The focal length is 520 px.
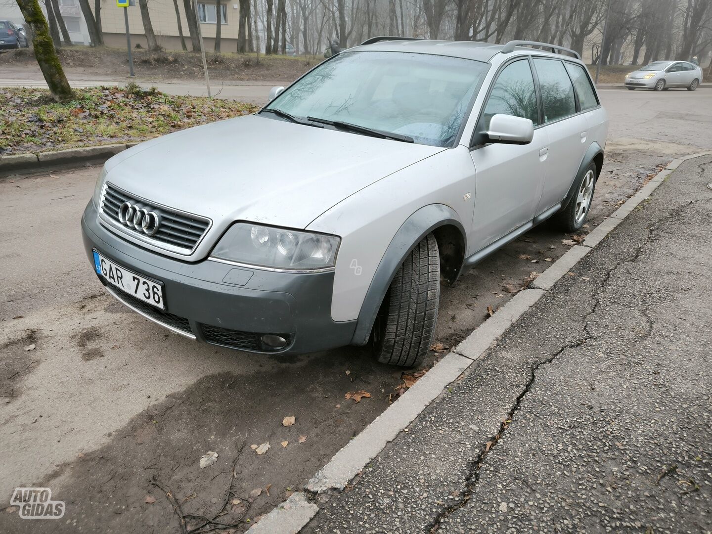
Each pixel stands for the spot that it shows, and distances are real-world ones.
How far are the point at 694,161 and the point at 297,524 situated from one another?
30.1ft

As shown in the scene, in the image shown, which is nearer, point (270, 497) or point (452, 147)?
point (270, 497)

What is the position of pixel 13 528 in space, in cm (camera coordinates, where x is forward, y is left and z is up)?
(188, 125, -95)

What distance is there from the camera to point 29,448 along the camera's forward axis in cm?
224

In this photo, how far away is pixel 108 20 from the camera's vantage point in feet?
113

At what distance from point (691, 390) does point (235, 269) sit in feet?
7.96

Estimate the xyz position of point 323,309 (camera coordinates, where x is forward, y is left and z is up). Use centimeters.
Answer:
(223, 14, -18)

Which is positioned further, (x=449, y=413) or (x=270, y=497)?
(x=449, y=413)

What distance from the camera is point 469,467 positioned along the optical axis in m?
2.18

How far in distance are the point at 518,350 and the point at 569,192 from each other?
2162 mm

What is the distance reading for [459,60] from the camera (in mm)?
3412

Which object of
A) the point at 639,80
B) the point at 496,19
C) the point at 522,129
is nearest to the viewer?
the point at 522,129

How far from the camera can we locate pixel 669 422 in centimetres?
247

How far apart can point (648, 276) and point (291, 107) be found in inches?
121

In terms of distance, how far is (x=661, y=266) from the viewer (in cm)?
434

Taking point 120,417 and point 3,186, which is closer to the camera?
point 120,417

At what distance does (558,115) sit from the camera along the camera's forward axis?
4.17 metres

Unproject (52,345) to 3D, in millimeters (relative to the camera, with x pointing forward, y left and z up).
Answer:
(2949, 1732, -447)

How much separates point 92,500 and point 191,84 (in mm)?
17737

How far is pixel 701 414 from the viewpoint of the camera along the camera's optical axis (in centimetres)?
254

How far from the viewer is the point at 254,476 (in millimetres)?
2164

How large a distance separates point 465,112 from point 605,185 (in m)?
4.96

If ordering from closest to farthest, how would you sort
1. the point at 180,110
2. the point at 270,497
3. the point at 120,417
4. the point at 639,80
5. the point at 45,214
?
the point at 270,497, the point at 120,417, the point at 45,214, the point at 180,110, the point at 639,80
